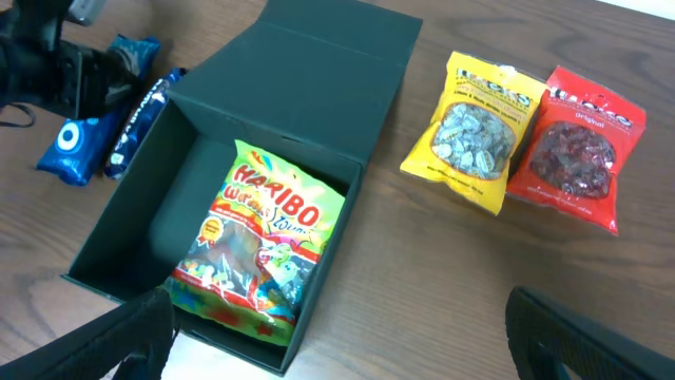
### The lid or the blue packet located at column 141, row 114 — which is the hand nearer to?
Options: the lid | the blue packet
the lid

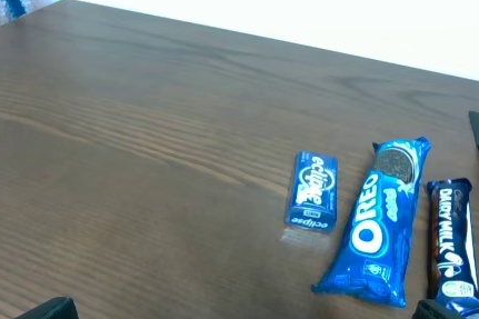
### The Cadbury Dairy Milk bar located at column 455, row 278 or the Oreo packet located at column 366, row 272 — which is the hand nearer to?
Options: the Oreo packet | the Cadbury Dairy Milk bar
the Oreo packet

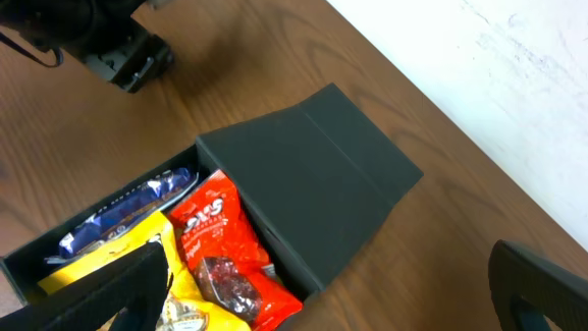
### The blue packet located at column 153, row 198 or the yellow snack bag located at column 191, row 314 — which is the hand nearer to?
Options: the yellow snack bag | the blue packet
the yellow snack bag

